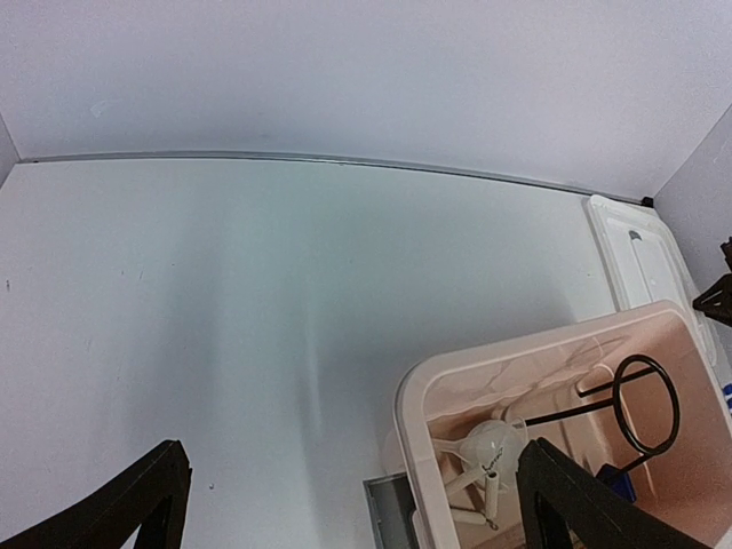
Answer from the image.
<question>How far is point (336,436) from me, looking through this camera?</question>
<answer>30cm.</answer>
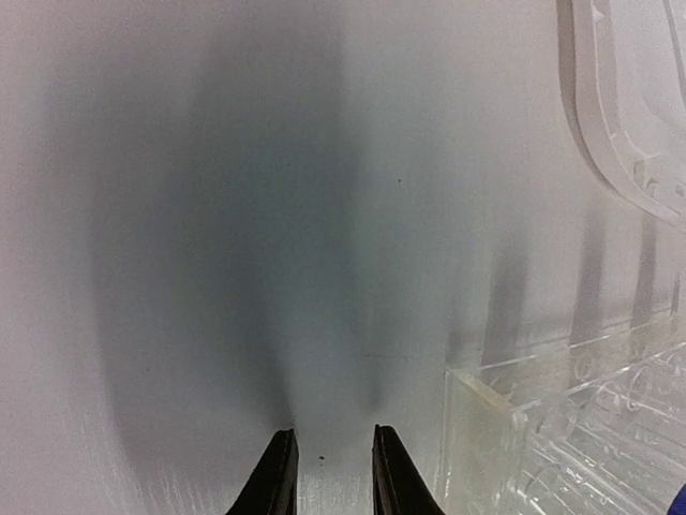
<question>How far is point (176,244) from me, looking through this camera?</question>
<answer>9cm.</answer>
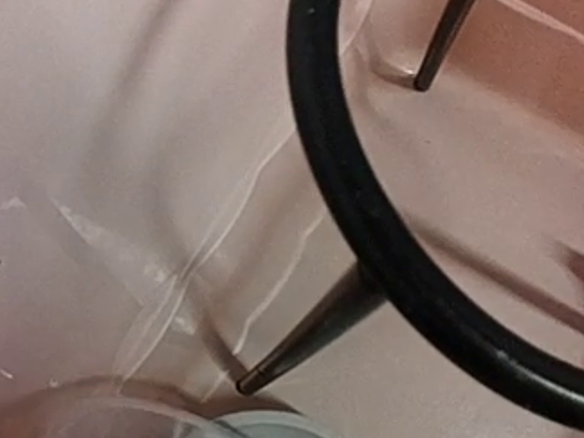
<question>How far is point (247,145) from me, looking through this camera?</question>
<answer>14cm.</answer>
